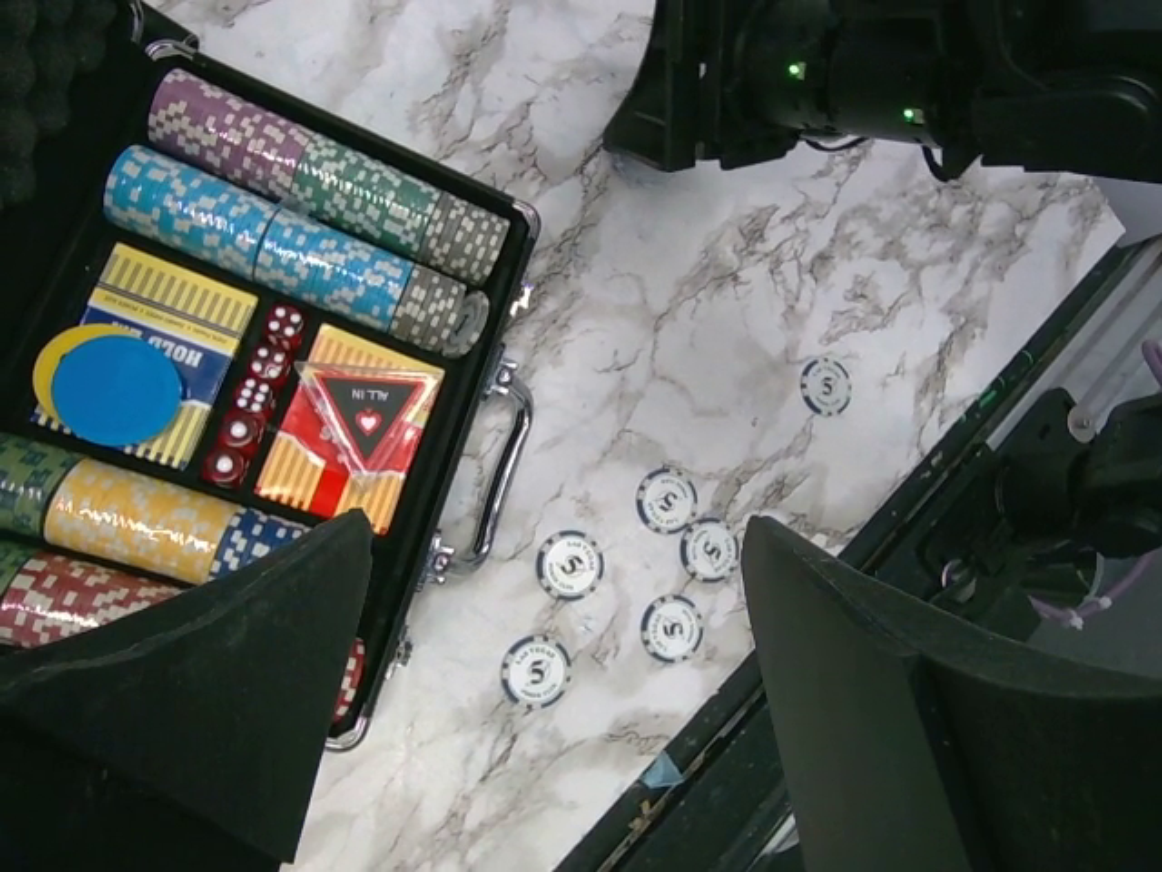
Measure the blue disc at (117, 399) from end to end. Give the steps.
True size ≈ 5.1 cm
Edges: (117, 335), (117, 447)
Size in pixels = 447 − 335 = 112 px
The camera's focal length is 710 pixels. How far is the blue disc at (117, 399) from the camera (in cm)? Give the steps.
Depth = focal length × true size ÷ size in pixels = 710 × 5.1 ÷ 112 = 32.3 cm
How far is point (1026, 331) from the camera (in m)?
0.561
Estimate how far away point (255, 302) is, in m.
0.348
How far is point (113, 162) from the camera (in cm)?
32.3
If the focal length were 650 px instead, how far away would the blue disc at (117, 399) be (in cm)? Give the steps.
Depth = focal length × true size ÷ size in pixels = 650 × 5.1 ÷ 112 = 29.6 cm
